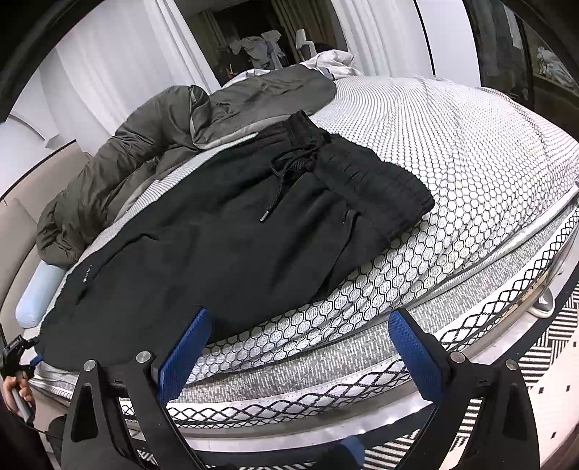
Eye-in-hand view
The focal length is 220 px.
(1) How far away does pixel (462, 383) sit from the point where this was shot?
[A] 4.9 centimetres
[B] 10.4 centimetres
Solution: A
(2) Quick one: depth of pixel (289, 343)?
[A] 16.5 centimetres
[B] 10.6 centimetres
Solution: A
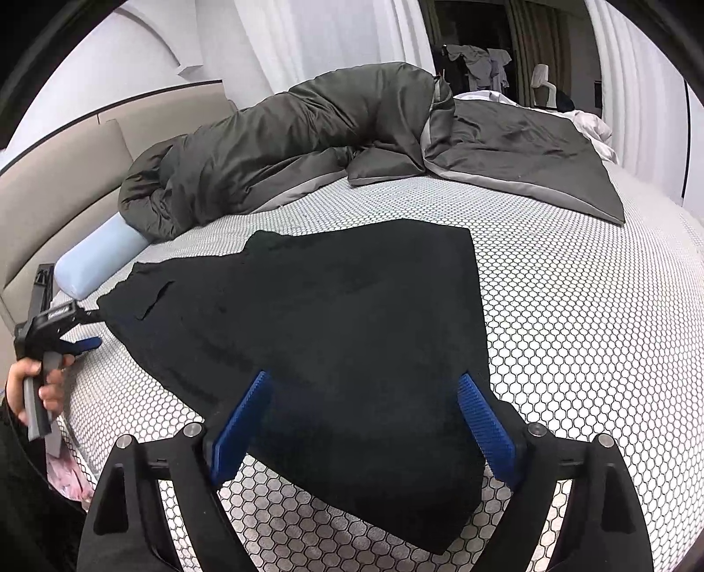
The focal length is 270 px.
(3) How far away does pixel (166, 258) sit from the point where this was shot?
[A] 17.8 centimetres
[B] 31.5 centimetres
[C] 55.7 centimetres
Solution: C
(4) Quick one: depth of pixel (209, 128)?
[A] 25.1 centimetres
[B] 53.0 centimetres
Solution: B
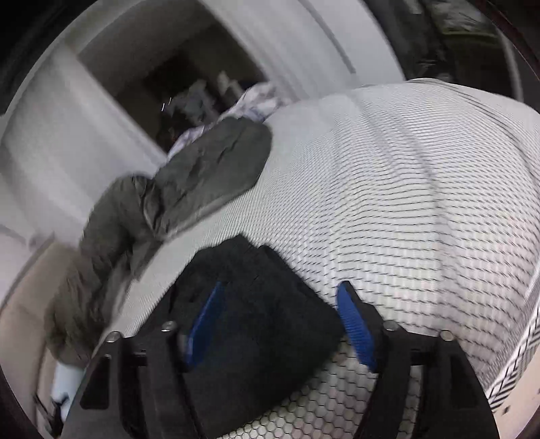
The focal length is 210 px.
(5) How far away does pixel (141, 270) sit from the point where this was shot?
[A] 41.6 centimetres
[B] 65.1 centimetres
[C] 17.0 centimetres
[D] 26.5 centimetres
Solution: B
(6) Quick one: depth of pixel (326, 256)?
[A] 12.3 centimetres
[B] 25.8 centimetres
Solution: B
